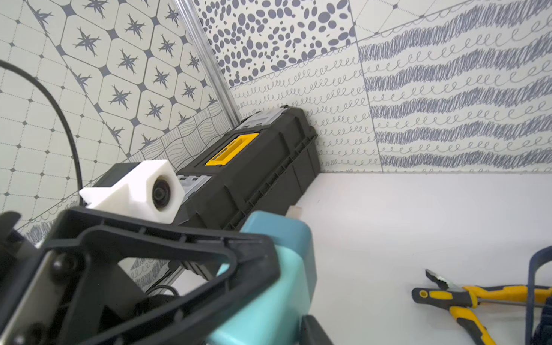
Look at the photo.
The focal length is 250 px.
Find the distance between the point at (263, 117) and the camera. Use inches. 24.8
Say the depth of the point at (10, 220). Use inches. 3.1
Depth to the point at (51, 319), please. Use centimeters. 6.3
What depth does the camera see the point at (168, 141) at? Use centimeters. 63.4
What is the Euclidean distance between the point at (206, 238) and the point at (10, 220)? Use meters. 0.069
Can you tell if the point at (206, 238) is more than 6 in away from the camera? no
